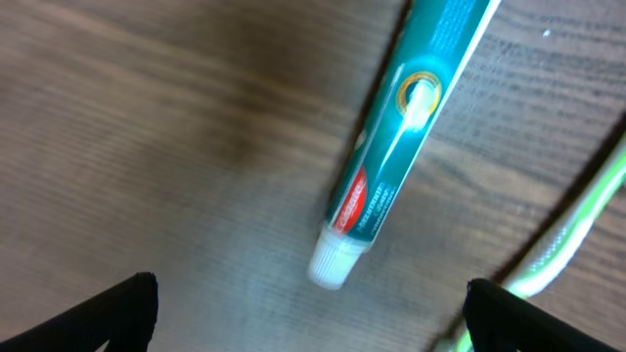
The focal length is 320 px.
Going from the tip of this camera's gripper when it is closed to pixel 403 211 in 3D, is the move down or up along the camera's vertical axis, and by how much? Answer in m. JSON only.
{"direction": "up", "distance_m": 0.019}

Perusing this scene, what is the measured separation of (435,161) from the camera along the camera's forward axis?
0.428 ft

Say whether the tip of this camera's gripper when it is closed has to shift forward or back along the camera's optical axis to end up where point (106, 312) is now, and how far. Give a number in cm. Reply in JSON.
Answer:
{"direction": "back", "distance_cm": 2.3}

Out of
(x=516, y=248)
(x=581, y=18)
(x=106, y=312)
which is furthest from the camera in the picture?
(x=516, y=248)

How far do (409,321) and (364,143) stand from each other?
0.306ft

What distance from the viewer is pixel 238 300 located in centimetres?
15.6

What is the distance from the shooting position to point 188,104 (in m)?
0.13

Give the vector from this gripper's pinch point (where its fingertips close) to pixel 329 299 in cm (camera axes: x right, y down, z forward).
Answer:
(0.8, 2.5, 5.6)

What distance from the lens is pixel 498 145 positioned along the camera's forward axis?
12.7 centimetres

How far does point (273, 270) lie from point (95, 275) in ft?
0.30

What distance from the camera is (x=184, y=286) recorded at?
15.7 cm

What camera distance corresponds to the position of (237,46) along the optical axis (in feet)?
0.41

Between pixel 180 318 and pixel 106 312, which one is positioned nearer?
pixel 106 312

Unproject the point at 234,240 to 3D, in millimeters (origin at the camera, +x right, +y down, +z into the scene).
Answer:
(-38, 29, 148)

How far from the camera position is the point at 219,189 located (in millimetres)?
142

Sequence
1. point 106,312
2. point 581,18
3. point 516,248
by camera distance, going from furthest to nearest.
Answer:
point 516,248, point 581,18, point 106,312

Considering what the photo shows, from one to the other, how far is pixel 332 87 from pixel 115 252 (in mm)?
131

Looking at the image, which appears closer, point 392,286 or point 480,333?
point 480,333

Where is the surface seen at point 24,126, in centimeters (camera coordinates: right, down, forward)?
(-13.1, -2.3, 14.2)

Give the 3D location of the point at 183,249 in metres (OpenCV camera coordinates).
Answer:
(-0.063, 0.035, 0.151)

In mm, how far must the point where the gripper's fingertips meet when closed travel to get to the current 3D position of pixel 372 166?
46

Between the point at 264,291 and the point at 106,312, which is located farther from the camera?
the point at 264,291

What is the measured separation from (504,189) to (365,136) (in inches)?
2.60

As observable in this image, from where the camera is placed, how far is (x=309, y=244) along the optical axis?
14.5 centimetres

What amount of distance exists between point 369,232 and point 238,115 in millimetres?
71

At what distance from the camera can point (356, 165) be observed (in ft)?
0.38

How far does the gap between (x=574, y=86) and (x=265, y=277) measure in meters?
0.15
